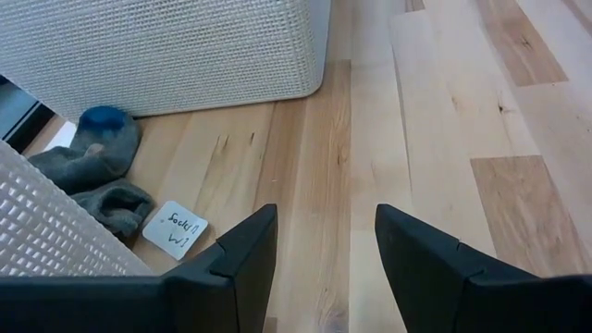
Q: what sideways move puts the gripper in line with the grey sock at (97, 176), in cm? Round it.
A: 19 cm left
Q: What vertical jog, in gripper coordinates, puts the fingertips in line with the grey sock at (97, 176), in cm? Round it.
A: 4 cm down
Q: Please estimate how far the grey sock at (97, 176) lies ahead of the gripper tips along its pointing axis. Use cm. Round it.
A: 16 cm
